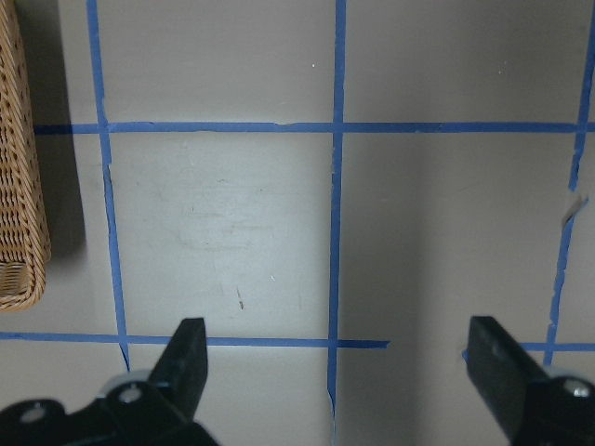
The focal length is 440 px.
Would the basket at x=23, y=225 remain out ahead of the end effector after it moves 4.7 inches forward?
yep
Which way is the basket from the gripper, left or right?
left
